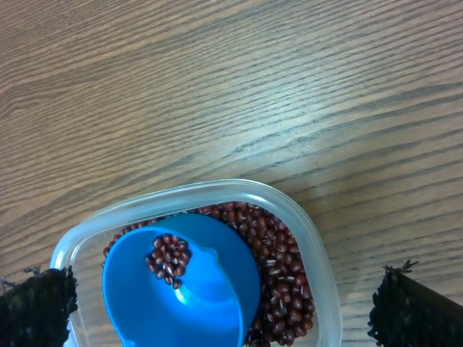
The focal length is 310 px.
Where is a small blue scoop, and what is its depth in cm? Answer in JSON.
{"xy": [198, 314], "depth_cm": 20.1}
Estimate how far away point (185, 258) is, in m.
0.20
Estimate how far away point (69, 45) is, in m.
0.25
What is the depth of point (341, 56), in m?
0.20
